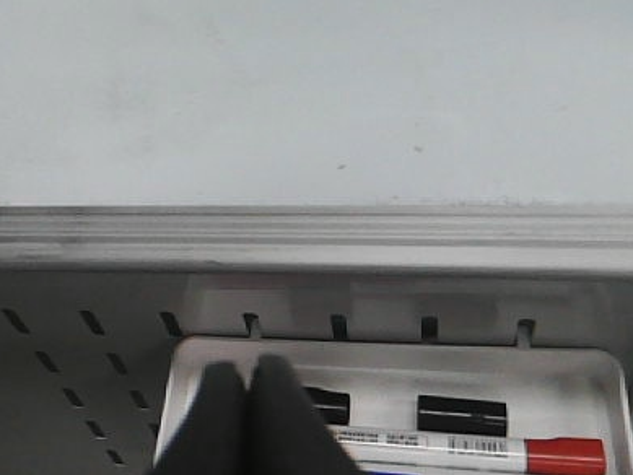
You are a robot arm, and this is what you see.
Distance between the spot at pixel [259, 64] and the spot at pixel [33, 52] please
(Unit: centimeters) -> 7.2 cm
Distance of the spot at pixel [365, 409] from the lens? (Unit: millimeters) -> 380 mm
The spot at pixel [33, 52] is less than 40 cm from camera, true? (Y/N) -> Y
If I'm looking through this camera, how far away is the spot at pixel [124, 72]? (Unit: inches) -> 9.4 in
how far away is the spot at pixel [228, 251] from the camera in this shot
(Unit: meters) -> 0.238 m
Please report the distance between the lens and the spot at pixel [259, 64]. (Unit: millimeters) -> 235 mm
